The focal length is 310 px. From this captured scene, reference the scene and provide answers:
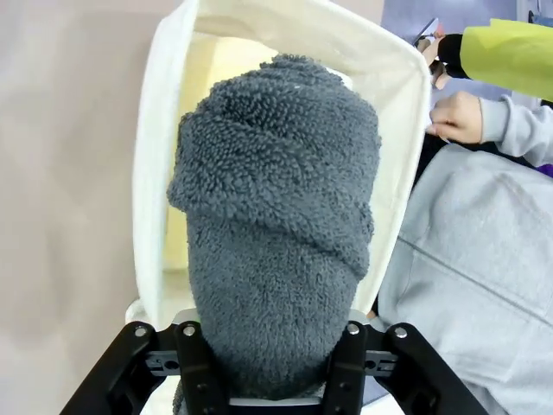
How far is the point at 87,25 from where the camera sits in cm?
21.5

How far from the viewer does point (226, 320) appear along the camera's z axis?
0.303 feet

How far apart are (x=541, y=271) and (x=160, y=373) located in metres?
0.483

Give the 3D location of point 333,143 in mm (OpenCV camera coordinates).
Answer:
(16, -20, 87)

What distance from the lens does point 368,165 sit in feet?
0.305

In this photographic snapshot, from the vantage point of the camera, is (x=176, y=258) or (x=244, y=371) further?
(x=176, y=258)

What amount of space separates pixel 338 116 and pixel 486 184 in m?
0.461

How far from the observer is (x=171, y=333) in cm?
10.5

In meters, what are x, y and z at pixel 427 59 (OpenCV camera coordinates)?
(0.889, -0.920, 1.559)

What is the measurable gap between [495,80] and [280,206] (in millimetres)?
1528

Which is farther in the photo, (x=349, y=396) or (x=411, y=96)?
(x=411, y=96)

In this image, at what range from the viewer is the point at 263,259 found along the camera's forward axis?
8.7cm

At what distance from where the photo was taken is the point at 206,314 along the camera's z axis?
0.315ft

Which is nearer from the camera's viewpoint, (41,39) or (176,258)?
(41,39)

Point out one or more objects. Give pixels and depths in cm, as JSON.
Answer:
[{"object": "grey towel", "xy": [276, 224], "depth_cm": 8.3}]

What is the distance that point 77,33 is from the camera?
0.213 meters

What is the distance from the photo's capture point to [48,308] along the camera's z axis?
0.276 metres

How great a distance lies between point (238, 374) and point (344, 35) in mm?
255
